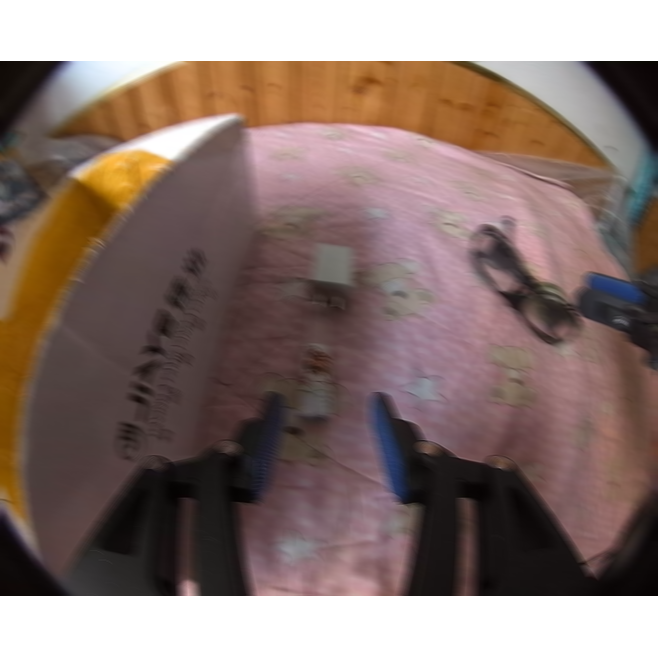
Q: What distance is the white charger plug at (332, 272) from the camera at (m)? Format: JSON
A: {"answer_m": 0.181}
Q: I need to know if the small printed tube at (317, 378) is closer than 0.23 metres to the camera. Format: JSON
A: {"answer": true}
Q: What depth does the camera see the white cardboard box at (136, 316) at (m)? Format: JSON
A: {"answer_m": 0.077}
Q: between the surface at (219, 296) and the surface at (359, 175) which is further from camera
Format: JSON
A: {"answer": "surface at (359, 175)"}
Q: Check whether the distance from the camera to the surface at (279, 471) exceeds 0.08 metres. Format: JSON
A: {"answer": true}
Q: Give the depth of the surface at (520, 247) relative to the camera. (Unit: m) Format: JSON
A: {"answer_m": 0.245}
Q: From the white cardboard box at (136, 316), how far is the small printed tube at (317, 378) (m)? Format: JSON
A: {"answer_m": 0.109}
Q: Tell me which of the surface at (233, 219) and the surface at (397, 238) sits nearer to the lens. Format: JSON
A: {"answer": "surface at (233, 219)"}
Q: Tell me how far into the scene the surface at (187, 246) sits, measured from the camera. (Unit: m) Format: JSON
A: {"answer_m": 0.105}
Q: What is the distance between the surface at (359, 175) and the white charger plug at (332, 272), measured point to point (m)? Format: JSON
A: {"answer_m": 0.200}
